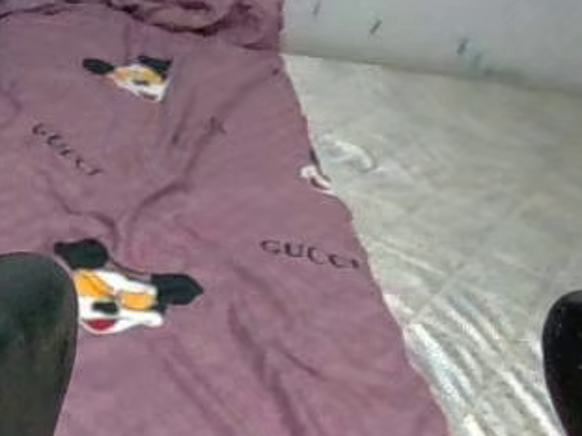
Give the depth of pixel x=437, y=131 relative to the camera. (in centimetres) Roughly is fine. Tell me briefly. About 123cm.
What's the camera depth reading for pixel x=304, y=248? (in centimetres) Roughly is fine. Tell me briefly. Estimated at 81cm.
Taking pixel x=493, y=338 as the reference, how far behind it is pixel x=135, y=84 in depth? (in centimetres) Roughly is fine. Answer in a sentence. Depth difference is 26cm.
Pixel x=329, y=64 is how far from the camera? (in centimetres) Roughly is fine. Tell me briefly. Estimated at 139cm.
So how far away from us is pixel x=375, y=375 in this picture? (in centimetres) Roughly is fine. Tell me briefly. 66cm.
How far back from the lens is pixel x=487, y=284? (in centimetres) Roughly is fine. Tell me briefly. About 87cm from the camera.
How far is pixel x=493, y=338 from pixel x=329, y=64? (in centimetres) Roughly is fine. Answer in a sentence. I'd say 74cm.
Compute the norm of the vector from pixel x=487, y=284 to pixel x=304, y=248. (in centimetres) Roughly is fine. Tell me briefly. Just about 22cm.
